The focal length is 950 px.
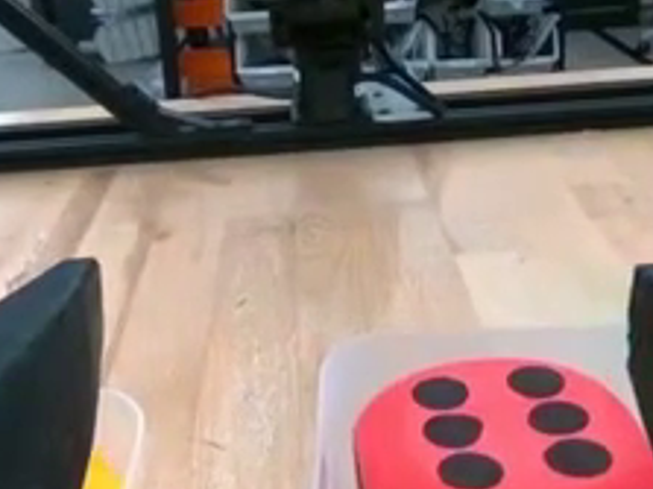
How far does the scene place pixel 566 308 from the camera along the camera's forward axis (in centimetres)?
50.2

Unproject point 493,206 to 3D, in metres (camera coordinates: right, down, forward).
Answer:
(0.109, -0.026, 0.632)

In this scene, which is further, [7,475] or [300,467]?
[300,467]

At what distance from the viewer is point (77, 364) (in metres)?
0.096

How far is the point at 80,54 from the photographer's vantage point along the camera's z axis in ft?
2.426

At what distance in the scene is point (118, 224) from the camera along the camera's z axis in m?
0.642

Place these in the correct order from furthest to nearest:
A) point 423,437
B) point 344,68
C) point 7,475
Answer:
point 344,68 → point 423,437 → point 7,475

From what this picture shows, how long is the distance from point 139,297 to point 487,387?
0.295 metres

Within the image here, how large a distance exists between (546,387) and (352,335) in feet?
0.685

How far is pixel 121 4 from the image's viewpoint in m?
2.821

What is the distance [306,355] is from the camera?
473mm

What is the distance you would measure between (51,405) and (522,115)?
703 millimetres

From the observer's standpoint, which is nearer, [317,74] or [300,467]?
[300,467]

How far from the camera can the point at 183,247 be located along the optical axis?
0.601 metres

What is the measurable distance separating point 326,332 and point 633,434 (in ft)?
0.789

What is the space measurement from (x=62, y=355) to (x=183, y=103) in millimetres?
813

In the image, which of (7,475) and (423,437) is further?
(423,437)

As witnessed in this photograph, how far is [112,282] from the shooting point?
0.559 metres

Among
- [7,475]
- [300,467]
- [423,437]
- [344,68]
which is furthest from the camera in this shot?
[344,68]

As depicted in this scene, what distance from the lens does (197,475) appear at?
1.299 feet

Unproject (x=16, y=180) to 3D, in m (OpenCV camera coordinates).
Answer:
(-0.246, -0.051, 0.735)

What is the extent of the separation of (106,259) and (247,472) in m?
0.236

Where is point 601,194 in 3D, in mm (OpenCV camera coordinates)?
(182, -34, 636)
